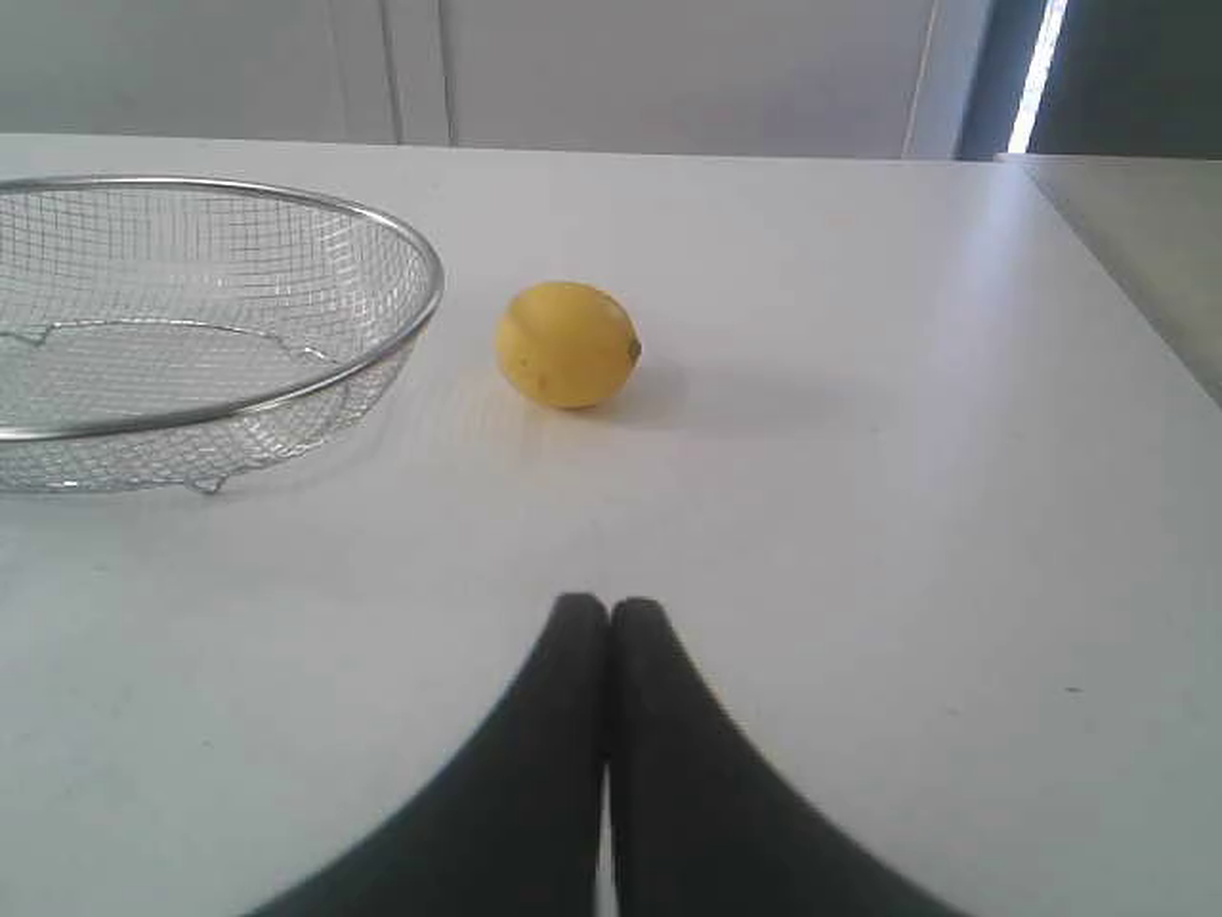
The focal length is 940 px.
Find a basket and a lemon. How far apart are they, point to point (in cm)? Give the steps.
Basket: at (197, 325), depth ~ 48.7 cm
Lemon: at (566, 339), depth ~ 41.7 cm
Difference across the image ~ 19.3 cm
Depth difference = 48.7 - 41.7 = 7.0 cm
Straight-line distance = sqrt(difference across the image**2 + depth difference**2) = sqrt(19.3**2 + 7.0**2) = 20.5 cm
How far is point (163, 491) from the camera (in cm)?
38.5
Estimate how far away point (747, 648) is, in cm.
31.3
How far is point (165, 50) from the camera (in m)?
0.85
